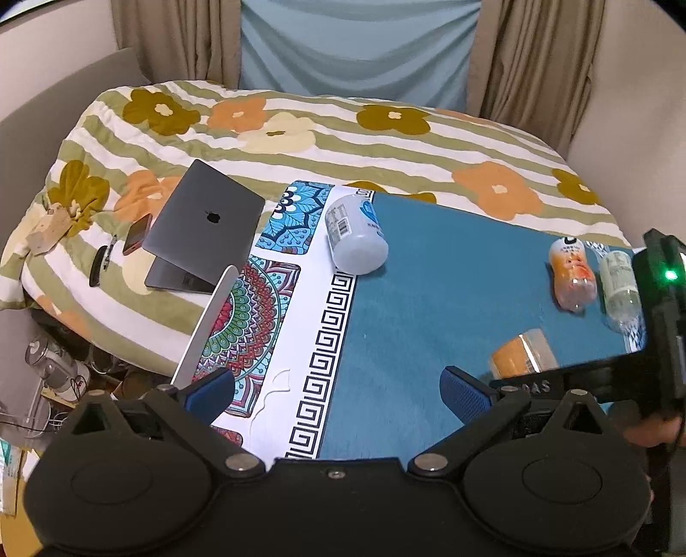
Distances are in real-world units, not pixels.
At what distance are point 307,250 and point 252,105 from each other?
1.012 m

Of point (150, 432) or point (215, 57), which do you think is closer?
point (150, 432)

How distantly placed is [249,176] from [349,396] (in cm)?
72.2

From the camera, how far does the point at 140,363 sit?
2.052ft

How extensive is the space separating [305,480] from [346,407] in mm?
228

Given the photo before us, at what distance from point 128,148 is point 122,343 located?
64.8 cm

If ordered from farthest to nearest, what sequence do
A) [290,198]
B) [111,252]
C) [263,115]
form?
[263,115] > [111,252] > [290,198]

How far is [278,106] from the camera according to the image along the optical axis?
103.8 centimetres

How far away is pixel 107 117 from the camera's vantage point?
2.517ft

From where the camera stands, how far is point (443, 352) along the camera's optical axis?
0.308 meters

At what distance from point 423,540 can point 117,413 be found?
82mm

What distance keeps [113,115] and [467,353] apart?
125.0 centimetres

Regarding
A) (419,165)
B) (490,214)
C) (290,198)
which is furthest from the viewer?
(419,165)

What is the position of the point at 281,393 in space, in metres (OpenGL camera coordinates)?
(-0.050, -0.089, -0.280)

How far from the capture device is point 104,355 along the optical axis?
2.618 ft

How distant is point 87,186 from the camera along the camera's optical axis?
2.255 ft

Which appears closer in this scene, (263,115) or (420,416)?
(420,416)

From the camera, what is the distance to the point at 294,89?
138.5 cm

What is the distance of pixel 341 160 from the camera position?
860 millimetres

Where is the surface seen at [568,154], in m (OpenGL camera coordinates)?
(1.135, 0.701, -1.144)

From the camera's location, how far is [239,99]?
109.5cm

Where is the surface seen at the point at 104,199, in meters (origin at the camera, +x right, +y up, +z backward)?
(-0.661, 0.277, -0.702)
